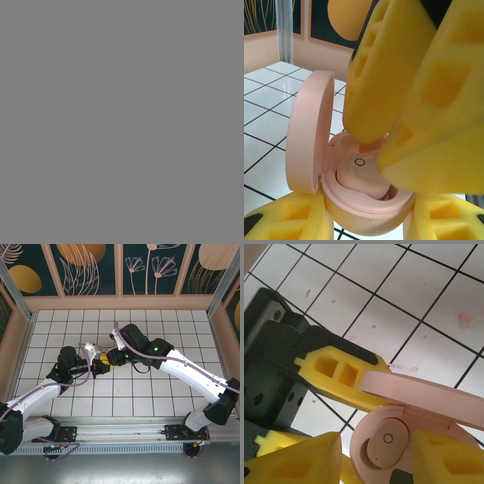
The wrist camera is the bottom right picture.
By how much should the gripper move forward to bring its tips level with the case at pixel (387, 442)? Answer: 0.7 cm along the approach axis.
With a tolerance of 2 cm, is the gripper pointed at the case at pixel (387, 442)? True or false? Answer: True
